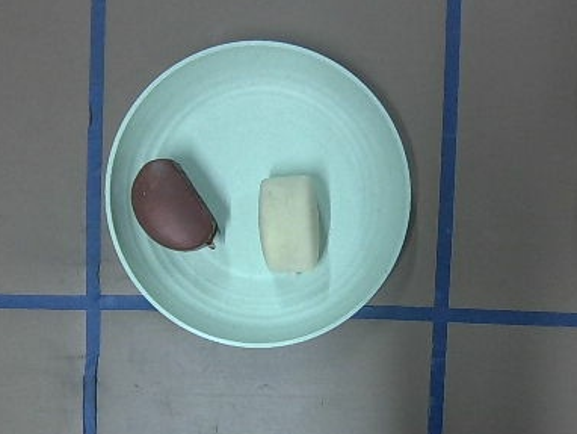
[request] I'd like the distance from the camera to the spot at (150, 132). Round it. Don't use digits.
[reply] forty-eight centimetres
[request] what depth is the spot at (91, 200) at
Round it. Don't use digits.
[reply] fifty centimetres
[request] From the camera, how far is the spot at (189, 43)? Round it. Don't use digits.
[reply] forty-nine centimetres
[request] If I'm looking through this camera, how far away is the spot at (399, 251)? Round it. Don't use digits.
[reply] forty-five centimetres
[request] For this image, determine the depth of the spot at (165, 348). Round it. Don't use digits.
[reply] forty-nine centimetres
